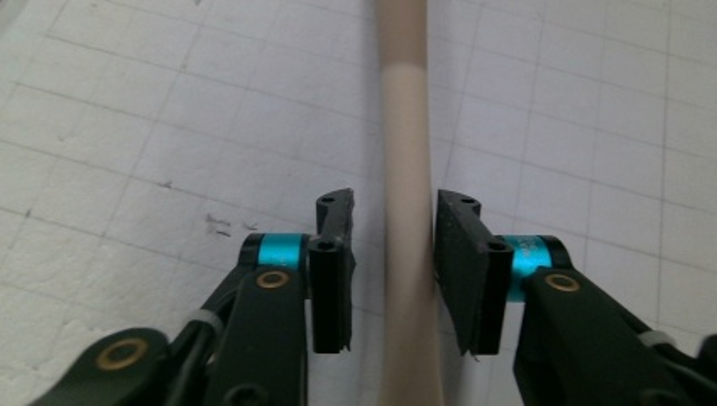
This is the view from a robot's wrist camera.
Is the distance from the camera to pixel (579,310) greater than the distance to pixel (43,54)?
a) Yes
b) No
b) No
What is the direct line distance between pixel (181,90) and pixel (43,54)?
a) 0.220 metres
b) 0.049 metres
c) 0.104 metres
b) 0.049 metres
Pixel (697,170) or pixel (5,283), farther from camera?
a) pixel (697,170)
b) pixel (5,283)
a) pixel (697,170)
Kindly provide the distance between pixel (5,283) and pixel (279,219).
a) 0.136 metres
b) 0.079 metres
c) 0.232 metres
b) 0.079 metres
Quick one: depth of pixel (193,192)?
a) 0.115 metres
b) 0.053 metres
a) 0.115 metres
